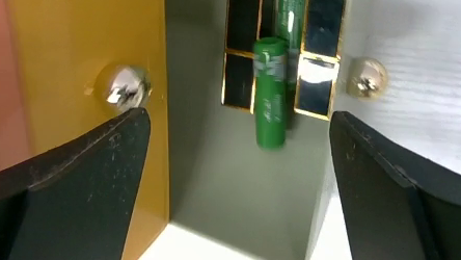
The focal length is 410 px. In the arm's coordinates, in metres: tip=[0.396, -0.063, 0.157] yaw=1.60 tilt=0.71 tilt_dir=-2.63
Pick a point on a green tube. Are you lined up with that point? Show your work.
Green tube: at (271, 48)
Where the gripper would land if it went straight down: (306, 61)
Offset right in the image ≈ -0.019 m
Offset up in the image ≈ 0.008 m
Image right, in the arm's axes = (cos(yaw), sin(yaw)) = (cos(1.60), sin(1.60)) = (-0.029, 1.000)
Image up, in the arm's axes = (-sin(yaw), cos(yaw)) = (-1.000, -0.029)
Move = offset right · image right + offset up · image up = -0.019 · (-0.029, 1.000) + 0.008 · (-1.000, -0.029) = (-0.007, -0.019) m
Goal = tip + move = (0.396, -0.063) + (-0.007, -0.019) = (0.389, -0.082) m
Length of the move = √((-0.007)² + (-0.019)²) = 0.02025 m
Lined up (within 0.02 m)? 0.02025 ≥ 0.02, so no
